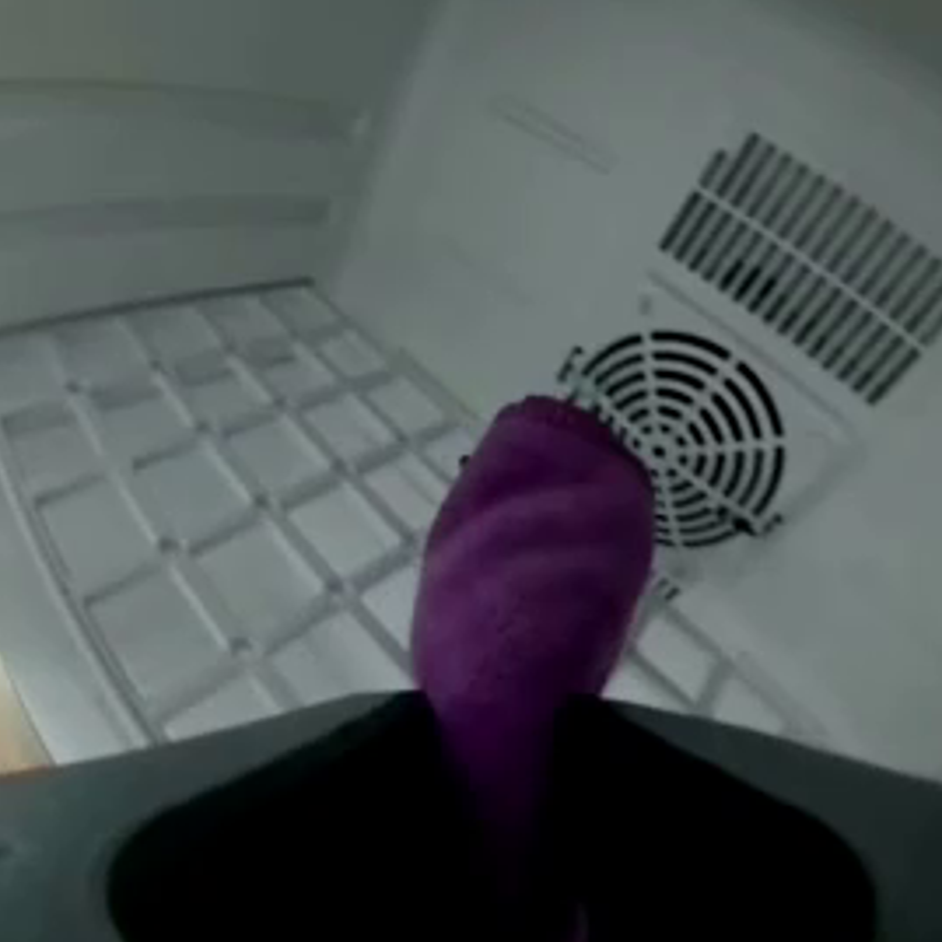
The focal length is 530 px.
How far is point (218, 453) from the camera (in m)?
0.158
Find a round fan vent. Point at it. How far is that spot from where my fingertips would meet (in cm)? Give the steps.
Where the fingertips would meet: at (467, 670), depth ≈ 10.7 cm
Round fan vent: at (695, 421), depth ≈ 16.7 cm
Ahead = object depth - fingertip depth = 16.7 - 10.7 = 6.0 cm
Right of the fingertips ≈ 7.1 cm
Down from the fingertips ≈ -5.3 cm
Straight-line distance = √(ahead² + right² + down²) = √(6.0² + 7.1² + (-5.3)²) = 10.7 cm
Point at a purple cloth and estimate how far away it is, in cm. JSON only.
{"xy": [530, 565], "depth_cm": 10.6}
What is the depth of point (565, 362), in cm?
20.2
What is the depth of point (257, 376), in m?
0.192
